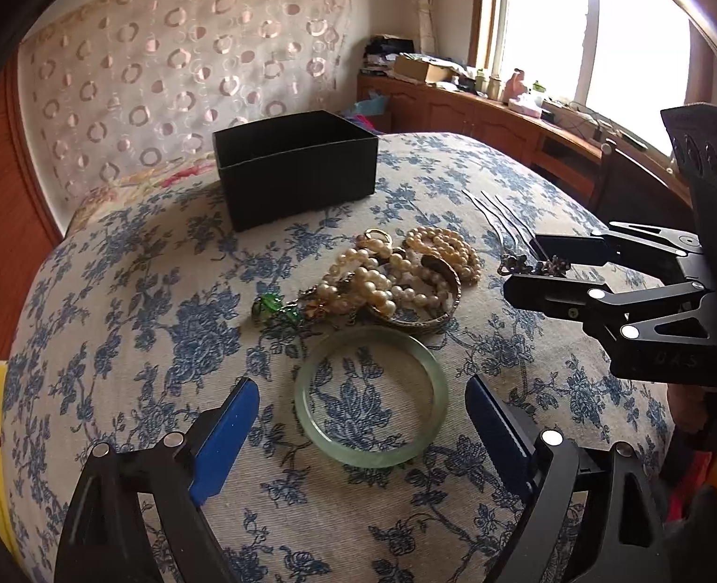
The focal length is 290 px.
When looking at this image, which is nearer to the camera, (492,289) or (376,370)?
(376,370)

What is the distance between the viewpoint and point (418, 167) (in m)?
0.31

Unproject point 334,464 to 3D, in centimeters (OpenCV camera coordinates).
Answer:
(-1.1, 7.4, 10.8)

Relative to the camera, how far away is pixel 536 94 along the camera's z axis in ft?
3.53

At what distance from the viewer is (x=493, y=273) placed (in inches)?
7.51

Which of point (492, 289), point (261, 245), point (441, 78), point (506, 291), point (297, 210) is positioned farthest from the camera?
point (441, 78)

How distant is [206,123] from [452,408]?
2.13 m

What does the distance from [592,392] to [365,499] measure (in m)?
0.15

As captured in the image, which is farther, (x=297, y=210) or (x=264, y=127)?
(x=264, y=127)

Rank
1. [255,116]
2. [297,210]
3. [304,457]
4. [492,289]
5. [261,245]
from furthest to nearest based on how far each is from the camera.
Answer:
[255,116] > [297,210] > [261,245] > [492,289] > [304,457]

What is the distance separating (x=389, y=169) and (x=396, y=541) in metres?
0.32

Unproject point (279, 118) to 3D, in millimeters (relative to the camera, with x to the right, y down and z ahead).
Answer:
(-87, -190, 267)

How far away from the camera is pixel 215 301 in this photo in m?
0.17

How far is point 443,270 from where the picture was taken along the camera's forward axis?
6.87 inches

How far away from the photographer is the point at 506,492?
0.10 meters

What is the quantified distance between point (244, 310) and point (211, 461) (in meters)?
0.11

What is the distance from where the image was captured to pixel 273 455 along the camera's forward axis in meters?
0.11

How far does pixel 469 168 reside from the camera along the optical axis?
1.054ft

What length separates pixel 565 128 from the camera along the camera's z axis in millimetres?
1045

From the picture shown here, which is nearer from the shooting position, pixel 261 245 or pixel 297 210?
pixel 261 245

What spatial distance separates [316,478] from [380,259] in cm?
12.4

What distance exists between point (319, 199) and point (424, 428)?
18.6cm

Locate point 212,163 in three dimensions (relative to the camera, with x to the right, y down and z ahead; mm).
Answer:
(-613, -541, 1017)
